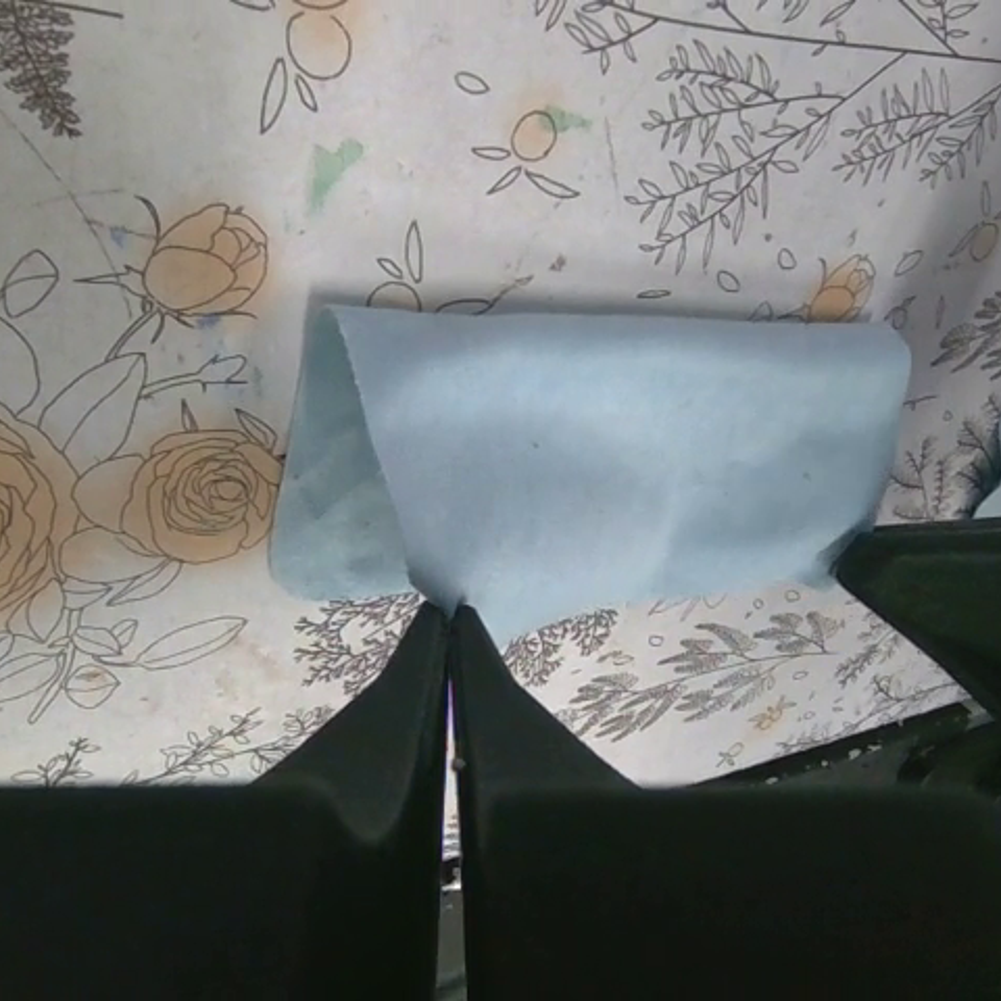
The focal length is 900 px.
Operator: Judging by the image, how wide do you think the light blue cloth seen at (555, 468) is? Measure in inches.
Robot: 2.2 inches
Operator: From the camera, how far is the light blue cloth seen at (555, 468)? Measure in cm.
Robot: 16.2 centimetres
